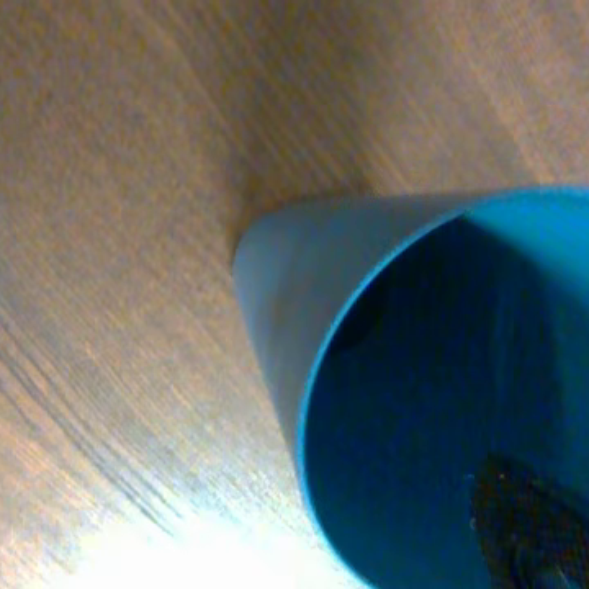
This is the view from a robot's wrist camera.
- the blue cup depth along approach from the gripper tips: 0.064 m
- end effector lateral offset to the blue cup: Right: 0.093 m
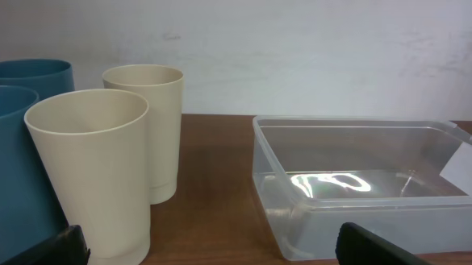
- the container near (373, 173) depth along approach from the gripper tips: 0.310 m
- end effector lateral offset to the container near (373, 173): Right: 0.274 m
